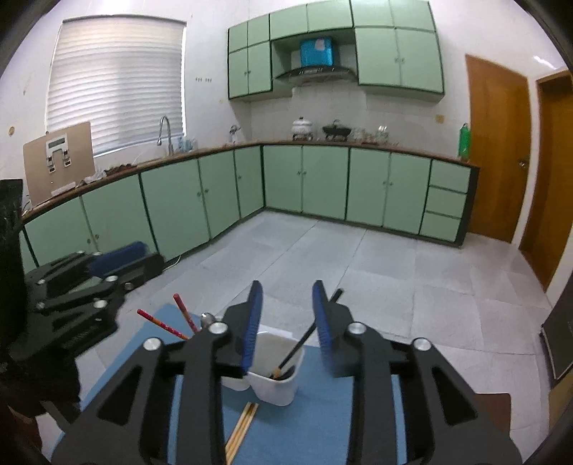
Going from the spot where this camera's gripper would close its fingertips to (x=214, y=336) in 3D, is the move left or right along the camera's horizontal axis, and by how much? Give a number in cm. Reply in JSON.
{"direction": "left", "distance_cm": 3.0}

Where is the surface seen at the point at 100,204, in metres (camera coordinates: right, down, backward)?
(-1.102, -0.174, -0.938)

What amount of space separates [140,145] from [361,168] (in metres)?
1.971

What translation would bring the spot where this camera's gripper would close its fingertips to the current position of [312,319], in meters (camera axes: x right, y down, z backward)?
(0.128, 0.408, -0.950)

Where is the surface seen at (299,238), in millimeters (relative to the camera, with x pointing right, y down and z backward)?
(104, 41, -1866)

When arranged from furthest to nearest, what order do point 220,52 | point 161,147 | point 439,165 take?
point 220,52, point 161,147, point 439,165

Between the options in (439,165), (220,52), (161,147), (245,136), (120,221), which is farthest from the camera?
(245,136)

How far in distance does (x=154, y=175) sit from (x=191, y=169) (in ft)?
1.031

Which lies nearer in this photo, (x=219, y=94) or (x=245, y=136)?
(x=219, y=94)

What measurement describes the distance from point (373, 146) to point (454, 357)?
166.4 centimetres

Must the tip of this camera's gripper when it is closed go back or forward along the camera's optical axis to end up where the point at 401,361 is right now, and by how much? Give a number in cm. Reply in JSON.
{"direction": "back", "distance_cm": 6.5}

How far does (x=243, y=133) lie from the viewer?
8.635 feet

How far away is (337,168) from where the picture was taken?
1.902 m

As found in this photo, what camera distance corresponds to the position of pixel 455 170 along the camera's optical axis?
135.1 cm

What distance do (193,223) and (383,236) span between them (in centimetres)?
162.3

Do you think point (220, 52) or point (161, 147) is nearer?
point (161, 147)

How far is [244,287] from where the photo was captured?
52.08 inches

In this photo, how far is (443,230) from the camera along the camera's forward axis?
160.5cm

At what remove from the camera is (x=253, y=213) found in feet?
7.796

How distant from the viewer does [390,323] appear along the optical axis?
3.263 ft

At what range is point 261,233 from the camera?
1.984 m

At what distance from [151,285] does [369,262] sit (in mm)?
1564

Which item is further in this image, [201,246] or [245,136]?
[245,136]

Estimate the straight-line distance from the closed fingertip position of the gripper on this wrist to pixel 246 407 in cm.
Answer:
28.3

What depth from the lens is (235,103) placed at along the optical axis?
235.9cm

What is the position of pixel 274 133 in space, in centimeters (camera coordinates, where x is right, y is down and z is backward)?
(-16.3, -128.9, -260.6)

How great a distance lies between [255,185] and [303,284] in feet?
4.283
